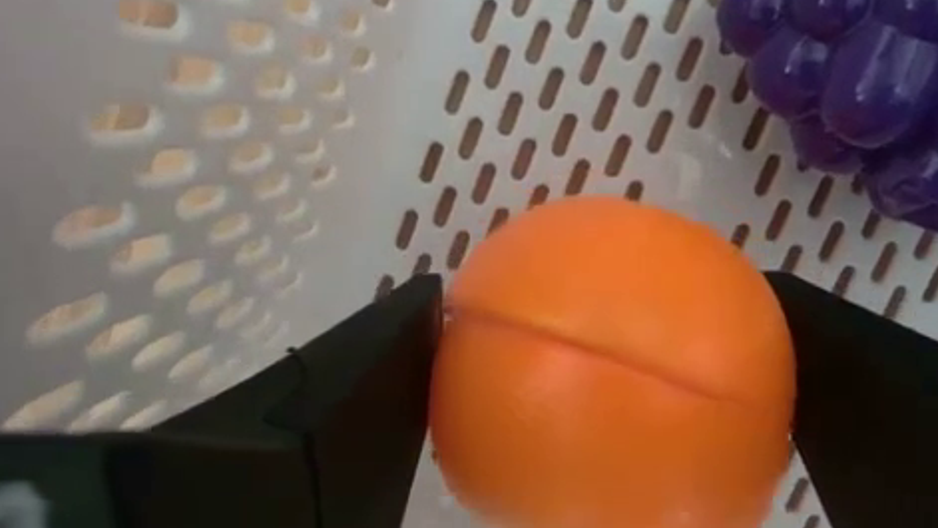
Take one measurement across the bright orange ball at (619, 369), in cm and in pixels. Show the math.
True span ≈ 4.7 cm
Edges: (435, 369), (795, 369)
Apparent span = 795 - 435 = 360 px
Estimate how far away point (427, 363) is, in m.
0.090
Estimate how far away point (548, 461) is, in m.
0.074
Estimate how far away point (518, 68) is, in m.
0.123
